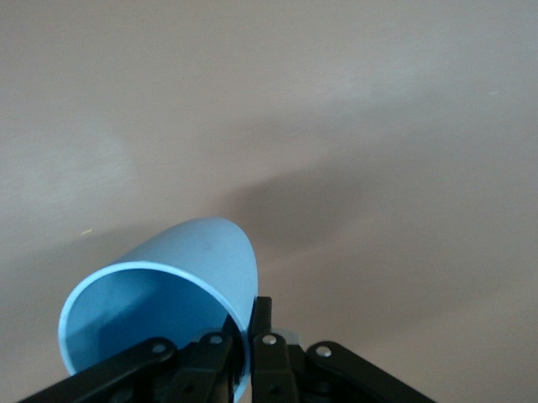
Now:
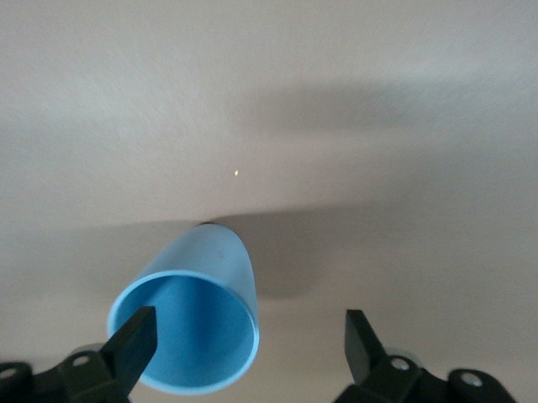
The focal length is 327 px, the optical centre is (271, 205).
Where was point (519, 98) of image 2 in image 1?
[290, 126]
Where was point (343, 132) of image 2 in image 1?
[162, 180]
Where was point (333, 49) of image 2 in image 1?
[134, 121]
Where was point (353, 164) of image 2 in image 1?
[179, 203]
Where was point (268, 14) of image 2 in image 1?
[73, 106]
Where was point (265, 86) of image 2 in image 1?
[86, 160]
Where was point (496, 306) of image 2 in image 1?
[337, 286]
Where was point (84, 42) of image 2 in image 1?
out of view
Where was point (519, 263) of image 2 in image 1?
[341, 247]
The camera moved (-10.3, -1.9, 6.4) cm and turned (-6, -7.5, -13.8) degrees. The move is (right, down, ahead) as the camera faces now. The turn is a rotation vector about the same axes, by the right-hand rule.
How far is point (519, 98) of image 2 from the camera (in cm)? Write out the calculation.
In image 1: (290, 126)
Lens distortion: small
With the camera's turn undone = (290, 126) rotated by (6, 7.5, 13.8) degrees = (358, 99)
Disparity in x = 358 - 519 = -161 px
Pixels from centre = 358 - 271 = 87 px
Depth = (focal length * move right - pixels from centre * move ahead) / disparity = (327 * (-10.3) - 87 * 6.4) / (-161) = (-3368.1 - 556.8) / (-161) = -3924.9 / (-161) = 24.4 cm
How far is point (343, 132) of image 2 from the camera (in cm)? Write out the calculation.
In image 1: (162, 180)
Lens distortion: small
With the camera's turn undone = (162, 180) rotated by (6, 7.5, 13.8) degrees = (219, 127)
Disparity in x = 219 - 343 = -124 px
Pixels from centre = 219 - 271 = -52 px
Depth = (focal length * move right - pixels from centre * move ahead) / disparity = (327 * (-10.3) - (-52) * 6.4) / (-124) = (-3368.1 - (-332.8)) / (-124) = -3035.3 / (-124) = 24.5 cm
